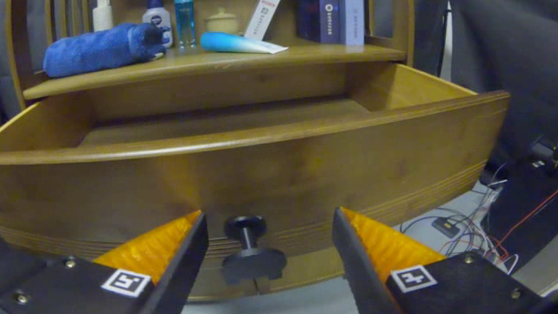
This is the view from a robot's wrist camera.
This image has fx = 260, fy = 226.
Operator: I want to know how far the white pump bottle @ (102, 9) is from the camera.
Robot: 13.7 in
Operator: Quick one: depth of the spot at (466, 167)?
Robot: 9.0 in
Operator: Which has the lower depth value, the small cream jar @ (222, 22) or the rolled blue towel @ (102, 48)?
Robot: the rolled blue towel
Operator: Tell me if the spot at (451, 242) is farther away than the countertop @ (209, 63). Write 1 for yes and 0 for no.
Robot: 1
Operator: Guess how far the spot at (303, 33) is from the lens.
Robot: 18.9 in
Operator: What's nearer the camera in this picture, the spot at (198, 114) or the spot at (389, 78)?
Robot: the spot at (389, 78)
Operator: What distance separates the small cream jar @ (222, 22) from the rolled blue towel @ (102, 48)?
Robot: 10.2 in
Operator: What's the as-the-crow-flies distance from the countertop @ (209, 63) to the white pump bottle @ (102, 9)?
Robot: 14.0 in
